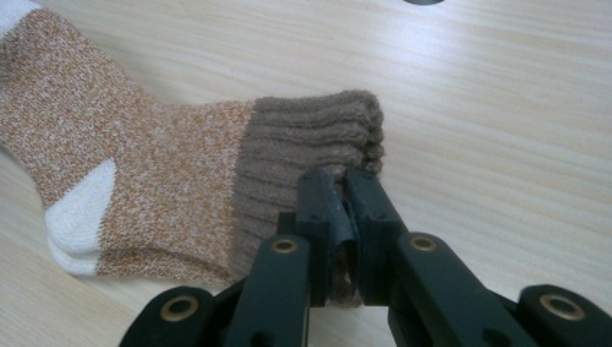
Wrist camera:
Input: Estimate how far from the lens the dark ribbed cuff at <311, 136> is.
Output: Around 5.8 inches.
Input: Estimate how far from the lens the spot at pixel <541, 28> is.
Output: Around 8.9 inches.
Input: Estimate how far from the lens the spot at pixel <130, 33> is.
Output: Around 11.1 inches.
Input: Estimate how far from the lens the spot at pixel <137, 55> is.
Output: Around 10.5 inches.
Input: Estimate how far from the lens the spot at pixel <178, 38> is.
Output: Around 10.7 inches.
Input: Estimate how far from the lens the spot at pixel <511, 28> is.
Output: Around 9.1 inches.
